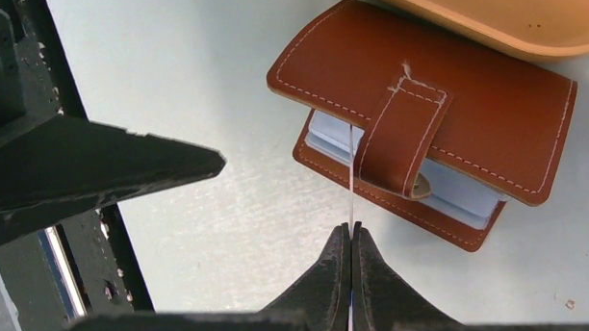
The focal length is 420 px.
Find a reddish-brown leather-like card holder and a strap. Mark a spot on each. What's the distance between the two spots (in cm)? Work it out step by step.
Reddish-brown leather-like card holder: pixel (458, 113), depth: about 14.1 cm
Strap: pixel (401, 129), depth: about 13.4 cm
Gap across the image: about 2.1 cm
Depth gap = 14.1 - 13.4 = 0.7 cm
Straight-line distance = sqrt(gap across the image^2 + depth gap^2) = sqrt(2.1^2 + 0.7^2) = 2.2 cm
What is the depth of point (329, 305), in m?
0.080
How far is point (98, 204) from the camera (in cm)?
13.7
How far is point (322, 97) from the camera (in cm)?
14.3
